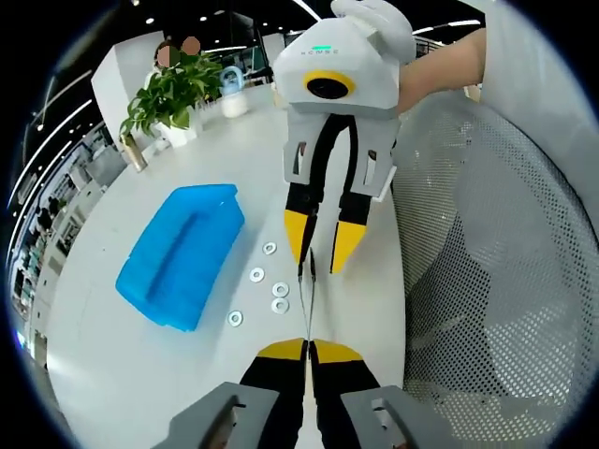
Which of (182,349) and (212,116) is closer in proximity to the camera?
(182,349)

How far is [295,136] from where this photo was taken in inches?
5.49

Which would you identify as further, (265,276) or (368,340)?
(265,276)

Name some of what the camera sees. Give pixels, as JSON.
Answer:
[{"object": "mesh office chair", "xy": [487, 243]}]

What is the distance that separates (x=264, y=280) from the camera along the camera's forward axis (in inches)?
7.81

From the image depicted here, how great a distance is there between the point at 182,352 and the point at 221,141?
505mm

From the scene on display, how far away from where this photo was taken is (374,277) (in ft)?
0.61

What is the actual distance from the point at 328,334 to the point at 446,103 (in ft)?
1.09

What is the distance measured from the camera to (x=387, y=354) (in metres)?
0.14

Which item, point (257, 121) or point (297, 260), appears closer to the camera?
point (297, 260)

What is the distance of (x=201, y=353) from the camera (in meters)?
0.15

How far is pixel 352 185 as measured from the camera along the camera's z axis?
13.7 centimetres

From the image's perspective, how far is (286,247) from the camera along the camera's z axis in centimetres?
22.0

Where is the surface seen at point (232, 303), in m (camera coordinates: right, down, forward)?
(-0.081, 0.062, 0.186)

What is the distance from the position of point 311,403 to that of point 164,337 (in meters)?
0.18

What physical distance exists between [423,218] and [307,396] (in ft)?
0.77

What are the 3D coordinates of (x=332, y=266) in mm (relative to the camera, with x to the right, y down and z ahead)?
(18, 19, 165)

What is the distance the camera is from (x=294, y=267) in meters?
0.20
